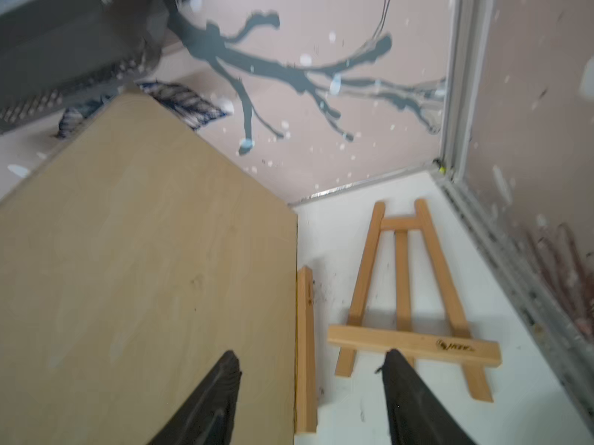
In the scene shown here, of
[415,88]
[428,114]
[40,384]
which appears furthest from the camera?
[428,114]

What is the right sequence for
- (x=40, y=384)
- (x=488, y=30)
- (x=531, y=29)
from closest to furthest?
(x=40, y=384) → (x=531, y=29) → (x=488, y=30)

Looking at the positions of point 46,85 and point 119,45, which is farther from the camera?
point 46,85

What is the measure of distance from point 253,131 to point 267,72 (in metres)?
0.106

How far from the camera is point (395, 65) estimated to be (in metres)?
0.417

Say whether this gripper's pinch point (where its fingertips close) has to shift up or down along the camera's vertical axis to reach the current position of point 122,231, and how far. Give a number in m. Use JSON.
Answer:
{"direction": "up", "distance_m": 0.042}

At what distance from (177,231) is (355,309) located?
25.6 centimetres

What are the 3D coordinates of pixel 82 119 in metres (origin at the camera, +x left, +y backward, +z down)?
(0.390, -0.478, -0.177)

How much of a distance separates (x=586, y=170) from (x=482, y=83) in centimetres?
21.2

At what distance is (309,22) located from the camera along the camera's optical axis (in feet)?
1.241

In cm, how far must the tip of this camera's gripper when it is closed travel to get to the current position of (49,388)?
17.7

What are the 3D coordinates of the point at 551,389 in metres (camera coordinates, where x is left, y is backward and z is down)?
(-0.278, -0.257, 0.170)

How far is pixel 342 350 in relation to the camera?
0.334 meters

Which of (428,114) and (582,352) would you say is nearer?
(582,352)

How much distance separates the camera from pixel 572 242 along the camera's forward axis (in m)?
0.275

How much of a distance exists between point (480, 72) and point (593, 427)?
0.437m

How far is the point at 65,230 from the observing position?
0.667 feet

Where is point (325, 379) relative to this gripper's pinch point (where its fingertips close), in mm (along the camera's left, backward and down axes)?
(-34, -243, 149)

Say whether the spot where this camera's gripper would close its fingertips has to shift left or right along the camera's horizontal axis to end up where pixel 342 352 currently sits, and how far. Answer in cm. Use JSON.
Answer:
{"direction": "right", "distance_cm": 5.6}

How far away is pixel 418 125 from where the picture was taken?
0.490m

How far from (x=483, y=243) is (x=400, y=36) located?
0.343 metres

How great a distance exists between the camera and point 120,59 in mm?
268

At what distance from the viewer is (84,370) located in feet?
0.580

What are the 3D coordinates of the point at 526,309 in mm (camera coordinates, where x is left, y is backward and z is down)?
(-316, -327, 111)

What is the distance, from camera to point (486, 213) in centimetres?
45.5

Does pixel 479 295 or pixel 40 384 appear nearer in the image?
pixel 40 384

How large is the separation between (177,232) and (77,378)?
0.132m
